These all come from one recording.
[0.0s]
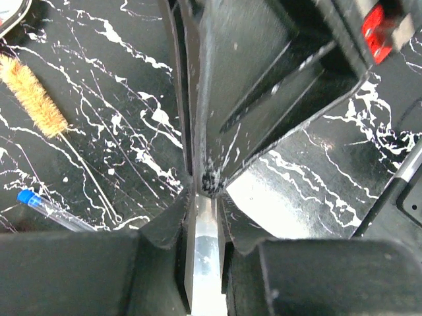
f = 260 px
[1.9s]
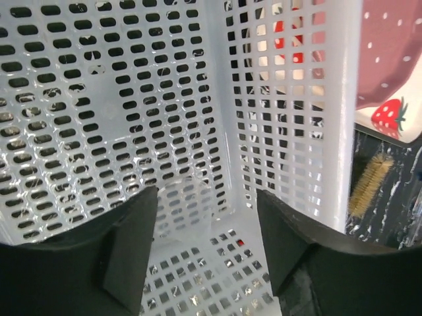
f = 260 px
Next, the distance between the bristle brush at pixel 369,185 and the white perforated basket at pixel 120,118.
33.9 centimetres
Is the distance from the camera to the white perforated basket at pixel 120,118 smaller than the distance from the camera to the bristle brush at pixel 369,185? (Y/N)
Y
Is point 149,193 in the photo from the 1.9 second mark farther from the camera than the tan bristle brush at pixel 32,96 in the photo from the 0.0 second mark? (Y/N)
N
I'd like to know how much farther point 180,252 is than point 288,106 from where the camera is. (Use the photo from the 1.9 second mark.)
6.0 centimetres
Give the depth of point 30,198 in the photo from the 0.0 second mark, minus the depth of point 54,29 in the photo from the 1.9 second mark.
9.5 centimetres
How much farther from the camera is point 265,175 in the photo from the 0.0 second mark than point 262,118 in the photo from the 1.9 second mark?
8.2 centimetres
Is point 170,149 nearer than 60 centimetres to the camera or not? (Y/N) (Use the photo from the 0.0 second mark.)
Y
